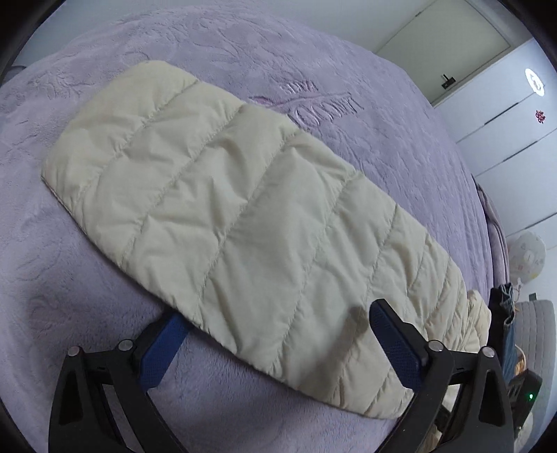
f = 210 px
What is the distance between the camera and pixel (375, 108) in cm? Roughly is fine.
about 22 cm
Work out how far pixel (359, 167) is from pixel (363, 106). (Unit: cm) Roughly is fine.
about 12 cm
Find the depth of pixel (300, 69). (Unit: cm) Roughly is fine.
about 16 cm
Tell me which of pixel (359, 167) and pixel (272, 108) sits nearer to the lens.
pixel (272, 108)
the depth at pixel (238, 59) in cm? Roughly is fine.
about 13 cm
